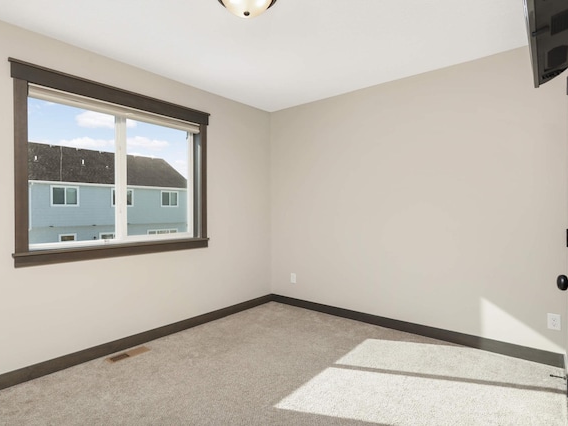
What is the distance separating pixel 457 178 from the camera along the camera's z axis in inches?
126

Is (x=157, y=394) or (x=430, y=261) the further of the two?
(x=430, y=261)

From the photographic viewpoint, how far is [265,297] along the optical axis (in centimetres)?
454

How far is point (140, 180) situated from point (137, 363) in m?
1.62

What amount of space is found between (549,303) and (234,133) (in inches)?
134

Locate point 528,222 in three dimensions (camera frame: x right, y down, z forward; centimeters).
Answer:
(196, 8, 287)

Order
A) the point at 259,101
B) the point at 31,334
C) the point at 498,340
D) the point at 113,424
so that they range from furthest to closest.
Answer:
the point at 259,101 → the point at 498,340 → the point at 31,334 → the point at 113,424

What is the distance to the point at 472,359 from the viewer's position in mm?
2869

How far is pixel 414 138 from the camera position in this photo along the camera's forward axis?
3441mm

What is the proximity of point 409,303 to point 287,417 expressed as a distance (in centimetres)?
189

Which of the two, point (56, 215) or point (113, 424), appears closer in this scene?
point (113, 424)

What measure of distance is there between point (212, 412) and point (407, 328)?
2.15 metres

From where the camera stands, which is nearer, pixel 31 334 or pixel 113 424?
pixel 113 424

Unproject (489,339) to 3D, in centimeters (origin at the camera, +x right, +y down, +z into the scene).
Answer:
(175, 108, 303)

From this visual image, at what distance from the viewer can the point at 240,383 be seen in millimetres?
2450

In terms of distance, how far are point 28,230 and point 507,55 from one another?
157 inches

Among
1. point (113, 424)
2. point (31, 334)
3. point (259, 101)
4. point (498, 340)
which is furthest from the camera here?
point (259, 101)

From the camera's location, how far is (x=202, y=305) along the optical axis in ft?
12.3

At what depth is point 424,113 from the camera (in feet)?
11.1

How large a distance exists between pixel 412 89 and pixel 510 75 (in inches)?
31.5

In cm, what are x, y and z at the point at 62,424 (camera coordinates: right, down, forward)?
(-126, 120, 195)

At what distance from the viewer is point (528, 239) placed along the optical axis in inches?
113

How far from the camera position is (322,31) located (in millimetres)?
2567
